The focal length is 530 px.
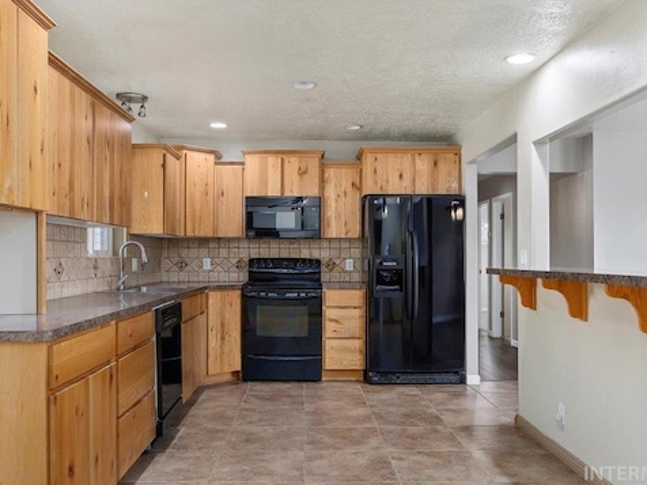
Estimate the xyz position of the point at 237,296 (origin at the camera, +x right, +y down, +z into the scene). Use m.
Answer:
(-0.81, 0.51, 4.96)

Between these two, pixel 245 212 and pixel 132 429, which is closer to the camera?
pixel 132 429

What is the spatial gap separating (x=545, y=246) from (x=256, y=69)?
84.3 inches

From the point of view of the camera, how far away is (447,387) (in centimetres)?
475

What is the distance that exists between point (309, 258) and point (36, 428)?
12.7ft

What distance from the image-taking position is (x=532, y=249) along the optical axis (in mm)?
3404

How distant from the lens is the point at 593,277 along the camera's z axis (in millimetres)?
1993

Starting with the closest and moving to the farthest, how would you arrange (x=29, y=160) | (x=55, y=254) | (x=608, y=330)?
1. (x=29, y=160)
2. (x=608, y=330)
3. (x=55, y=254)

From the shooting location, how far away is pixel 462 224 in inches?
193

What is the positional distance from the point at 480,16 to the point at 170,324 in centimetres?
253

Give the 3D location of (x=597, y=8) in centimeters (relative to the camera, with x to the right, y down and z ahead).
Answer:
(130, -111, 259)

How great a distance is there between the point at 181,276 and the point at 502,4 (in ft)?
13.1

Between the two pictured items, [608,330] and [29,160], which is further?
[608,330]

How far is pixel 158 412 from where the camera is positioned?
10.5ft

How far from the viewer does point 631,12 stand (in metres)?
2.45

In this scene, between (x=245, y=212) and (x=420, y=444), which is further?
(x=245, y=212)

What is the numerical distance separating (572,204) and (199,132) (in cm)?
369

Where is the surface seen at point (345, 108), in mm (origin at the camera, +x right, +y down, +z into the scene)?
(178, -1074, 4307)

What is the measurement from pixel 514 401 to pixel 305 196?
2.59 meters

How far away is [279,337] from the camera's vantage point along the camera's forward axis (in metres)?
4.91

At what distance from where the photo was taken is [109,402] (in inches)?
93.7

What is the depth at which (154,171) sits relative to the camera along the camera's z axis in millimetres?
4323

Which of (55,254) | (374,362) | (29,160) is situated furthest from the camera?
(374,362)
